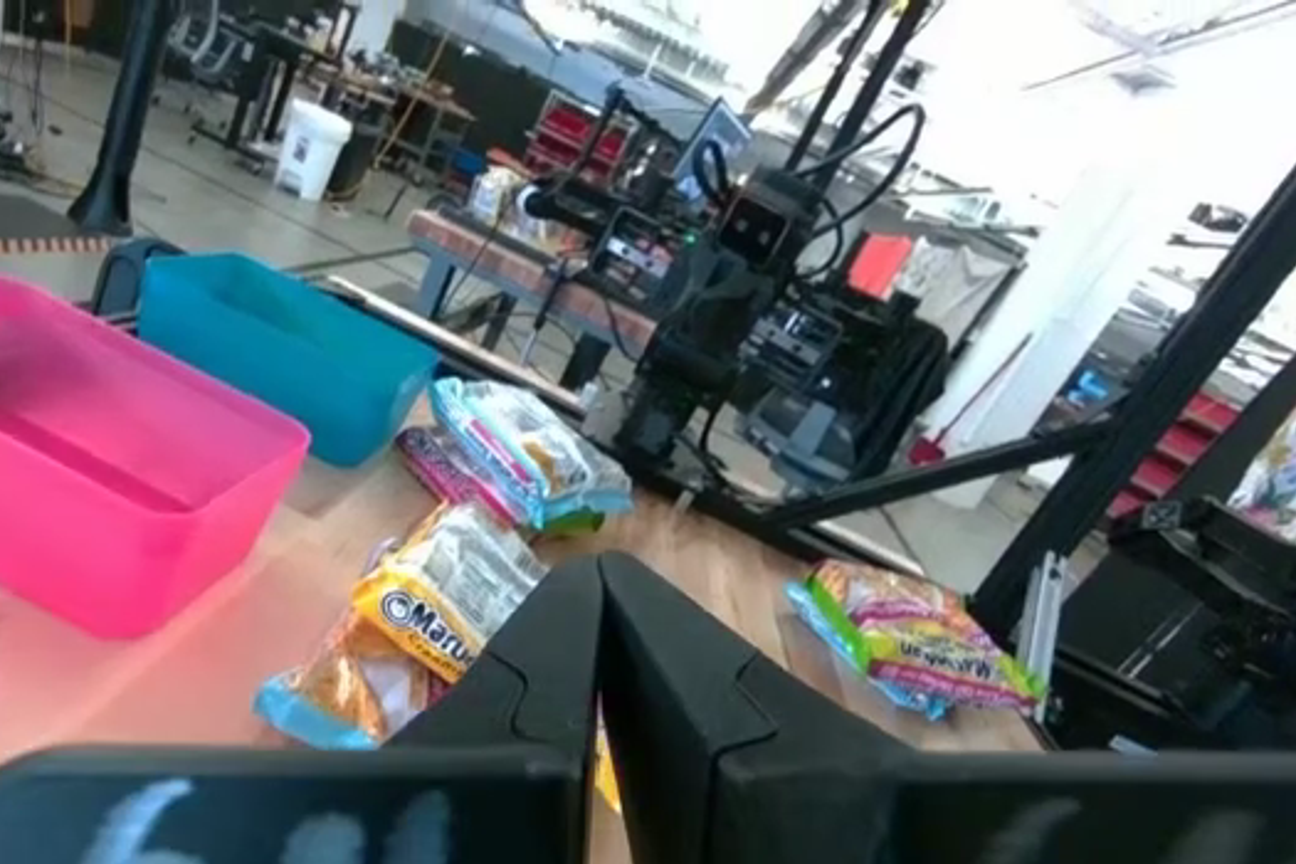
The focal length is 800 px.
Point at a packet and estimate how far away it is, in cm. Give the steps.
Position in the image: (556, 480)
Edges: (435, 380), (590, 510)
Size in the image = sqrt((590 - 435)^2 + (510 - 380)^2) = 202 px
Real size: about 14.1 cm
Depth = focal length * real size / size in the image = 800 * 14.1 / 202 = 55.8 cm
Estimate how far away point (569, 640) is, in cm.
7.7
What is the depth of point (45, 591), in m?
0.31
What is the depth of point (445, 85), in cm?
485.8
